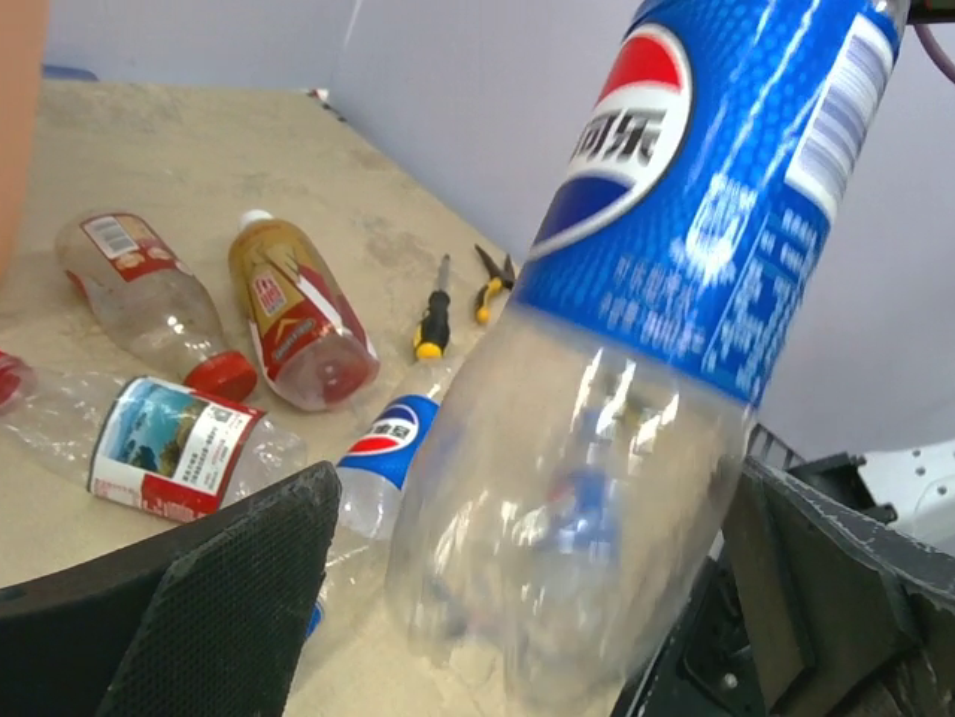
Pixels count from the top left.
If this photo were rotated a full 360 degrees, would the yellow-and-black screwdriver at (433, 327) end up to the right or left of the bottle at (151, 305)?
=> Right
Someone directly in front of the camera, looking back at it, wants to face the bottle at (151, 305). Should they turn left or right?
=> Right
Which would a vertical shutter slit moving right-to-left across the frame expose first, the cap at (221, 377) or the yellow-and-black screwdriver at (433, 327)?
=> The yellow-and-black screwdriver
Seen from the wrist camera, should the robot steer its gripper right or left to retreat from the cap at (221, 377)?
=> Right
